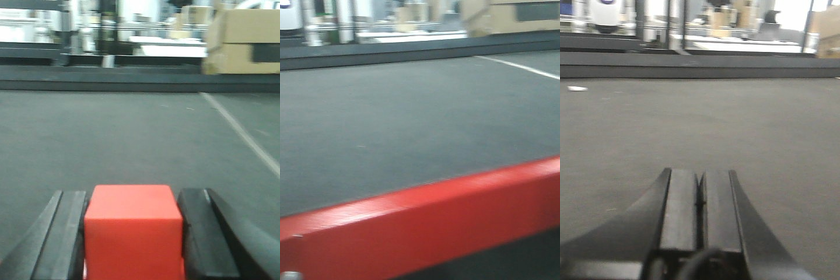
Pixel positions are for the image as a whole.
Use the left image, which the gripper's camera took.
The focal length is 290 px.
Q: the depth at the magnetic block near (133,230)?
A: 10.1 cm
Q: Checking: how far is the dark grey mat near (119,140) from my camera right now?
A: 78.4 cm
Q: How much distance separates the camera from the spot at pixel (85,183)?
A: 60.2 cm
Q: Roughly how far is the spot at pixel (240,81) from the dark grey mat near (119,140) in the actual scene?
A: 69.8 cm
Q: Need to know the nearer one: the spot at pixel (169,220) or the spot at pixel (210,88).
A: the spot at pixel (169,220)
Q: If I'm looking through this camera, how far away is the spot at pixel (249,73)?
A: 123.7 cm
Q: From the camera's viewpoint, is the spot at pixel (208,194) closer in than the spot at pixel (240,81)?
A: yes
